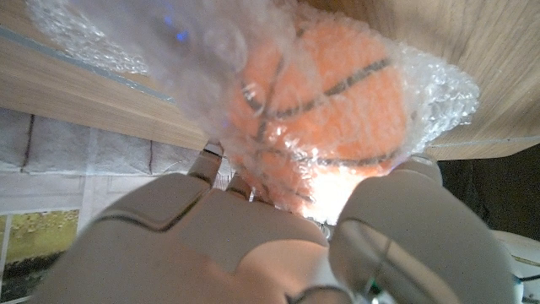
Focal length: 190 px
Hey, which is nearer the camera, pixel (94,113) or pixel (90,165)? Tell me briefly. Pixel (94,113) is in front.
Pick the nearer of pixel (123,188) and pixel (65,93). Tell me briefly. Pixel (65,93) is nearer the lens.
Quick one: pixel (128,182) nearer the lens than pixel (167,146)? Reply YES or NO. YES.
does pixel (101,166) sit further than 700 mm away from the lens
Reply YES or NO. NO.
